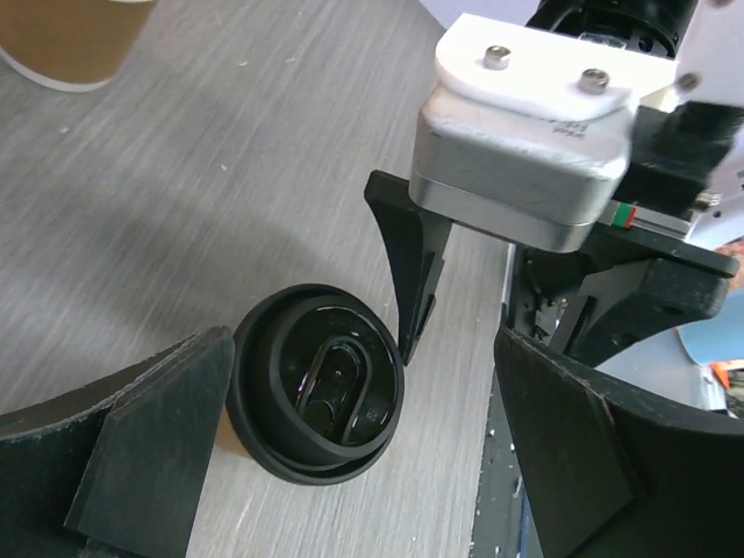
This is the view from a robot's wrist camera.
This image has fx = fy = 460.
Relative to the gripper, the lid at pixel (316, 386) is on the left.
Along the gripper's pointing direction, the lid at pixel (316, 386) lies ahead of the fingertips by 5 millimeters.
